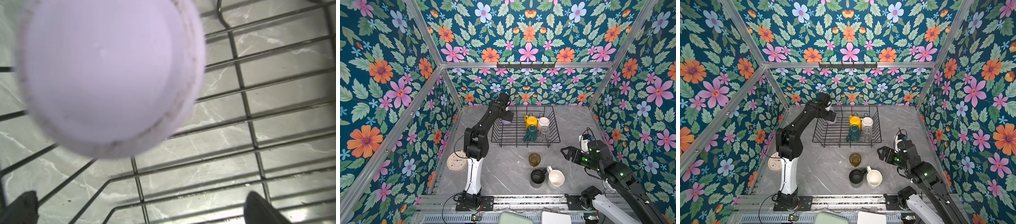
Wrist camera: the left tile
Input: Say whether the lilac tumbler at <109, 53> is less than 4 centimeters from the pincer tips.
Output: no
